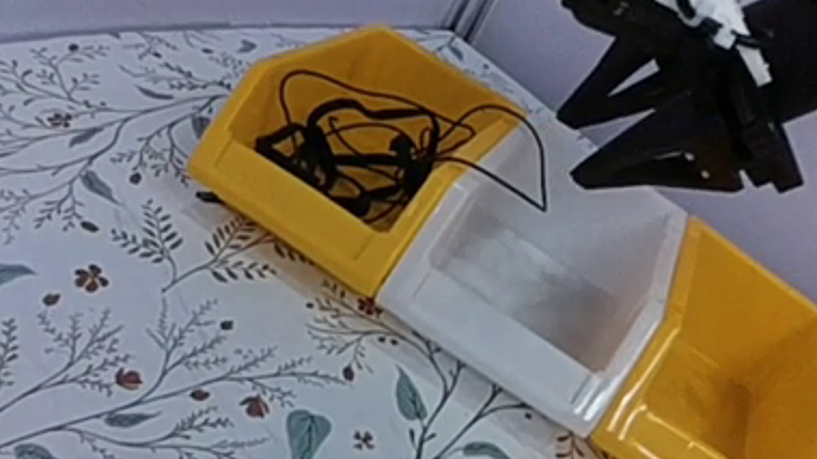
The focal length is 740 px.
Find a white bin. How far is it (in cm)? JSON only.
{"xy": [550, 298], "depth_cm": 45.4}
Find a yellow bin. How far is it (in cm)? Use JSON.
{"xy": [727, 414], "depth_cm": 44.9}
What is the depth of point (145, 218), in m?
0.353
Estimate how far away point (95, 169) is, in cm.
36.0
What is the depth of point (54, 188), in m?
0.337
